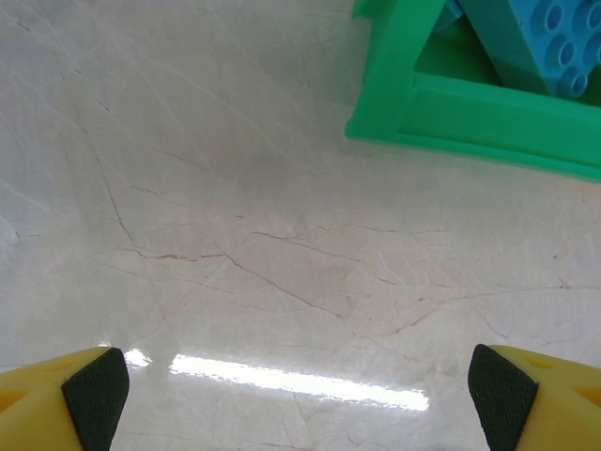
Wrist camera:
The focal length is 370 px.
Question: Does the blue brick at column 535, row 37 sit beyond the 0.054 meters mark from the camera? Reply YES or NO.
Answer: YES

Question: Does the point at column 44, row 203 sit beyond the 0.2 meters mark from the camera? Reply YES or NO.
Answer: NO

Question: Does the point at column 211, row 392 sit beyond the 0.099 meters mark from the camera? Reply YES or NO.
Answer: YES

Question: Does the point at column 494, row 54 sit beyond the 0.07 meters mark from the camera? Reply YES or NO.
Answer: YES

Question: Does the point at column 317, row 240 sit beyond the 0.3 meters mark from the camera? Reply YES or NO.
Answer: NO

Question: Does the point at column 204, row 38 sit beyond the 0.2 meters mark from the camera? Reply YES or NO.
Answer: NO

